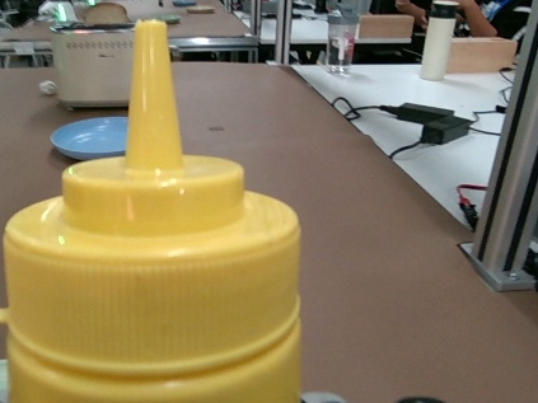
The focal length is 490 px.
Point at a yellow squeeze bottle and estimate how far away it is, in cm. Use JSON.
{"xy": [153, 295], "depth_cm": 7.5}
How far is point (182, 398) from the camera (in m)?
0.076
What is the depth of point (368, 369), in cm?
40.5
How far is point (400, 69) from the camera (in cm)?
156.2
